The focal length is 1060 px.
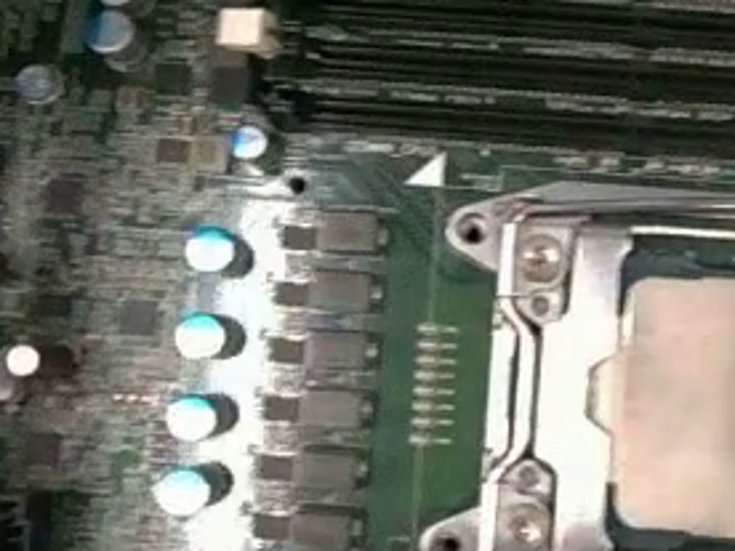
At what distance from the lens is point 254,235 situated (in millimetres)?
196

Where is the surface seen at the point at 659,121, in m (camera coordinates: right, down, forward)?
(0.053, -0.028, 0.186)

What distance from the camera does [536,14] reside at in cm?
18.9

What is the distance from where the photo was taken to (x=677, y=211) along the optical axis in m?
0.183

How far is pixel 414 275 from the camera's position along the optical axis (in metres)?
0.191

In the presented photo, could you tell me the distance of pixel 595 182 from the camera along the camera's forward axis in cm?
18.7

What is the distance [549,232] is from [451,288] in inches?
0.80

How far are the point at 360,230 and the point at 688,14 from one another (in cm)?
7.1

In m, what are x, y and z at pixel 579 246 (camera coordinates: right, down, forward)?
(0.037, -0.005, 0.181)

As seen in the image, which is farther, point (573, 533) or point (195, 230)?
point (195, 230)

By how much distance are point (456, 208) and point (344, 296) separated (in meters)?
0.026

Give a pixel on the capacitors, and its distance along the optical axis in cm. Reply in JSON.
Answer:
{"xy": [206, 342], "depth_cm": 18.7}

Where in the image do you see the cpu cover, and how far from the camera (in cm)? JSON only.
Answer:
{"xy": [525, 371], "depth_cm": 18.2}

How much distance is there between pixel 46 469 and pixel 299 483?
0.152 feet

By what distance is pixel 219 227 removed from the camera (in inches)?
7.50

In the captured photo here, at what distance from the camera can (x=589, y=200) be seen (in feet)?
0.605

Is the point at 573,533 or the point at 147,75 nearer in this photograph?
the point at 573,533

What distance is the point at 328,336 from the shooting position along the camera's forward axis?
0.185m
